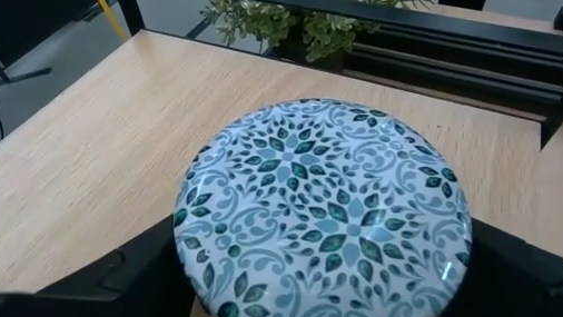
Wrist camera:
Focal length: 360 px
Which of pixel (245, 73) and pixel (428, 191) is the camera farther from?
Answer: pixel (245, 73)
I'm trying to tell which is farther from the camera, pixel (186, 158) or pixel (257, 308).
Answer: pixel (186, 158)
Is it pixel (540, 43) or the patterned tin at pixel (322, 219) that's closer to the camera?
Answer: patterned tin at pixel (322, 219)
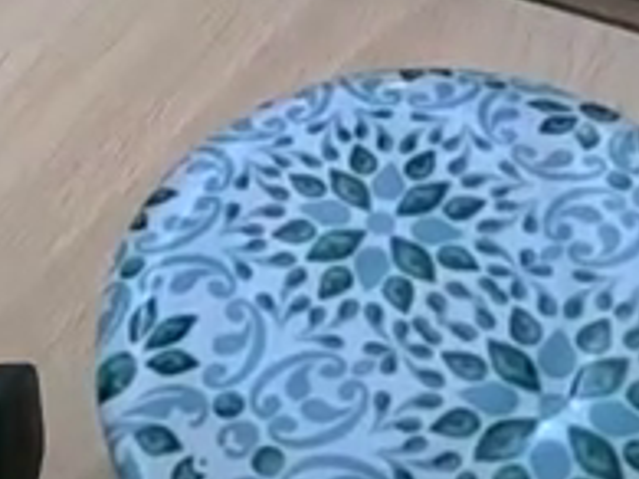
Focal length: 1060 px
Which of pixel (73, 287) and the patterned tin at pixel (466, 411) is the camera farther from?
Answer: pixel (73, 287)
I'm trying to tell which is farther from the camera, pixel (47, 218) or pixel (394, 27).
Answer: pixel (394, 27)
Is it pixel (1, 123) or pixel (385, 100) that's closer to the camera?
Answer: pixel (385, 100)
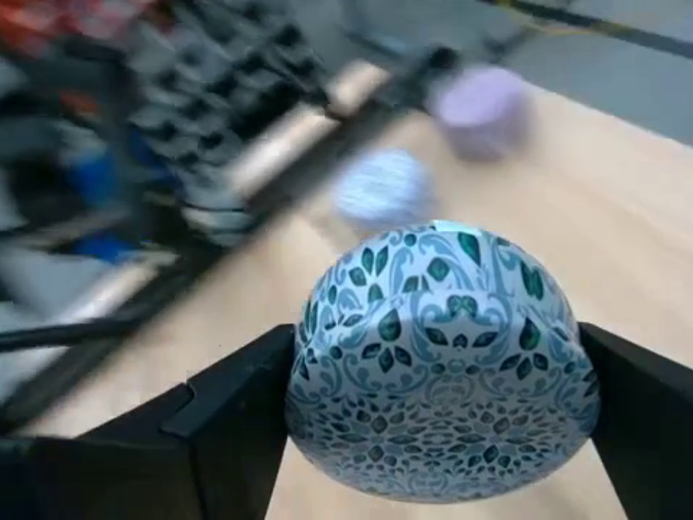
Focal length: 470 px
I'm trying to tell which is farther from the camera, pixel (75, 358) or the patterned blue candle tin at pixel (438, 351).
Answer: pixel (75, 358)
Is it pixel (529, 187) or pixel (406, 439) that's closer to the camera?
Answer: pixel (406, 439)
